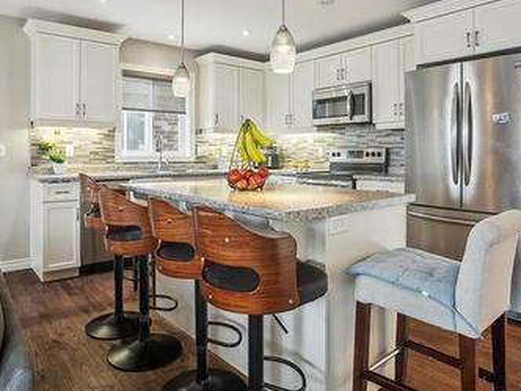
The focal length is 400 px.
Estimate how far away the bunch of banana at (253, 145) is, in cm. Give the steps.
Edges: (255, 122), (241, 160)
Actual size ≈ 23.9 cm
Size in the image = √((255 − 241)² + (160 − 122)²) = 40 px
Depth = focal length × actual size / size in the image = 400 × 23.9 / 40 = 239.0 cm
